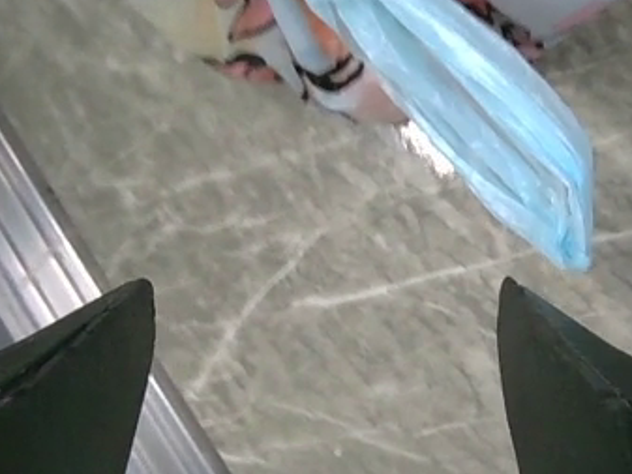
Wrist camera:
- camera distance the spot at pixel x=587, y=111 minus the spot at pixel x=539, y=109: 11 centimetres
- measured distance the spot at pixel x=621, y=212 to the spot at pixel x=467, y=390: 12 centimetres
- distance the spot at pixel x=576, y=158 to the spot at pixel x=587, y=111: 13 centimetres
- the spot at pixel x=186, y=0 or the spot at pixel x=471, y=396 in front: the spot at pixel x=186, y=0
- direct distance the spot at pixel x=471, y=396–the spot at pixel x=186, y=0: 23 centimetres
- camera range gap the spot at pixel x=467, y=390 over the spot at pixel x=621, y=212: 5 centimetres
